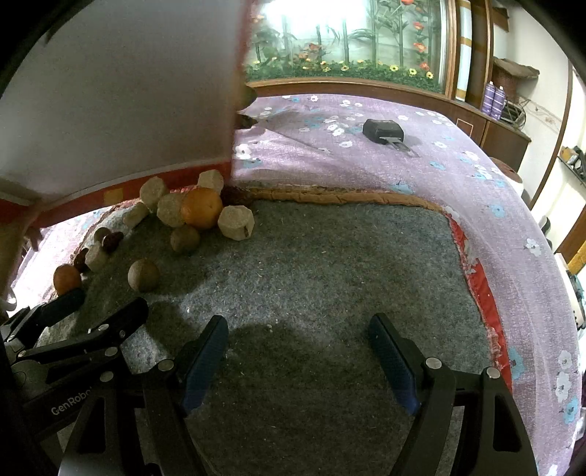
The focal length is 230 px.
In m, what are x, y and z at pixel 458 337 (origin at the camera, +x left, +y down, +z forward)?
(-0.096, 0.045, 0.102)

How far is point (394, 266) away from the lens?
0.137 meters

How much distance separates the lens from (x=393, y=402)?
3.51 inches

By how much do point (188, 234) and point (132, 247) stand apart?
0.074 meters

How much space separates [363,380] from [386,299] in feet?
0.162

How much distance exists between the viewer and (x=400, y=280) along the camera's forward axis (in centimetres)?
13.0

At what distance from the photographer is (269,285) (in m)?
0.138

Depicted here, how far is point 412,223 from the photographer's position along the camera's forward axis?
152 mm

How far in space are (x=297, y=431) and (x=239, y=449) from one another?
0.031m

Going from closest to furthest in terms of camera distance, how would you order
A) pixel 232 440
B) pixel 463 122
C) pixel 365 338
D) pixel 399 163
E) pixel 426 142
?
pixel 232 440 < pixel 365 338 < pixel 399 163 < pixel 426 142 < pixel 463 122

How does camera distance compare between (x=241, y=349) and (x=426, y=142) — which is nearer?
(x=241, y=349)

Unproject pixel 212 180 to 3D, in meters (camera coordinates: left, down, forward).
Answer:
(0.070, -0.067, 0.172)

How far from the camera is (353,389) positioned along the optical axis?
3.81 inches

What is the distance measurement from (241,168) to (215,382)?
21.2 cm

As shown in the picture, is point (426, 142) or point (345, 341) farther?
point (426, 142)

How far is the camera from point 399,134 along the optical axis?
0.255 m

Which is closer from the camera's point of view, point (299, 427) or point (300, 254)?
point (299, 427)

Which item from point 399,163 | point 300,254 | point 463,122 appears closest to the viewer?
point 300,254

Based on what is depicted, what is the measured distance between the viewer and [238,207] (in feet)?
0.530

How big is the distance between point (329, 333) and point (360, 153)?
0.221 meters

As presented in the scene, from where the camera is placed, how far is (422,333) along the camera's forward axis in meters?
0.109

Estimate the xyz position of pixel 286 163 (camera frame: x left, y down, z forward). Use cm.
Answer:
(1.0, -10.5, 22.9)

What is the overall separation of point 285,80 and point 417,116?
0.897 m
